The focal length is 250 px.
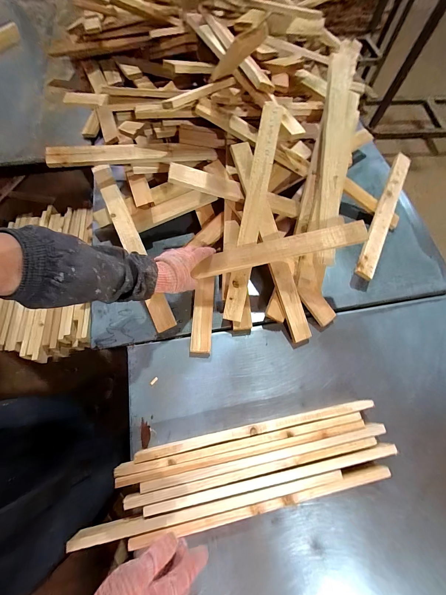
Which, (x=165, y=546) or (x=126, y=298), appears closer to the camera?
(x=165, y=546)

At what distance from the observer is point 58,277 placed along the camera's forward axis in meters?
0.333

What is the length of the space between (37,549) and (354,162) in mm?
1287

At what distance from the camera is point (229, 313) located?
0.594 m

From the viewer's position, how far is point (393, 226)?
2.431 feet

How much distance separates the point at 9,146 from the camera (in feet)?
2.874

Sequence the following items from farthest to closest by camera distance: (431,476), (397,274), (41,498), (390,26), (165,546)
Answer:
(390,26) → (397,274) → (431,476) → (41,498) → (165,546)

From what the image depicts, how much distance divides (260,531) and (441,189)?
2.371 meters

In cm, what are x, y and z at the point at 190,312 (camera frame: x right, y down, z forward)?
(-8.3, 3.9, 63.4)

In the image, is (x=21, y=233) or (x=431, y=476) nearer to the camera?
(x=21, y=233)

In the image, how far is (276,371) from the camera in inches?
23.08

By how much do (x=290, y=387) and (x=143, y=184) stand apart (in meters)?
0.647

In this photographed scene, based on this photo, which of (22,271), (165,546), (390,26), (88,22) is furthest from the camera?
(390,26)

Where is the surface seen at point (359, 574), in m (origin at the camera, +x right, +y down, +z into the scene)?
(0.250, 0.510, 0.453)

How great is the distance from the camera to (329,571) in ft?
1.491

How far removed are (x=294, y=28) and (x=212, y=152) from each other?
621 mm

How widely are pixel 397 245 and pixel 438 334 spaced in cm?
26.6

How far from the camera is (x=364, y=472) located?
0.478 meters

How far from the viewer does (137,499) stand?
17.52 inches

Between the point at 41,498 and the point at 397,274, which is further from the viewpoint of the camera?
the point at 397,274

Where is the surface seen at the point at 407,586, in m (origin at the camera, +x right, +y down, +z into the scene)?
(0.339, 0.531, 0.453)

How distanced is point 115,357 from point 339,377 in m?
0.990

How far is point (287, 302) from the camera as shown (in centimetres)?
59.8
